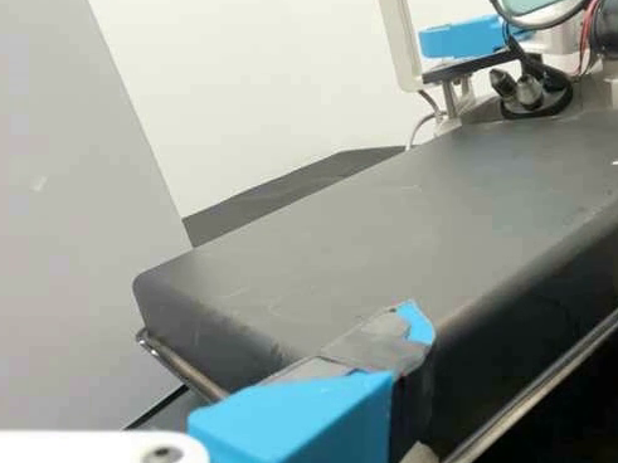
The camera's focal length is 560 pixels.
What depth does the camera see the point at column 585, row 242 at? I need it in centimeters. ~25.9 cm
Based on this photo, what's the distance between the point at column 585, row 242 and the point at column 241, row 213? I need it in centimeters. ~107.2 cm
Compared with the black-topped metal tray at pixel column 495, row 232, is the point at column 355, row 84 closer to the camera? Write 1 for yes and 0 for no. 0
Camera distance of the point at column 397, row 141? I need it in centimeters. ~152.4 cm
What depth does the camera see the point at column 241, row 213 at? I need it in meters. ~1.291 m
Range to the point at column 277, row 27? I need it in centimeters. ~154.8 cm
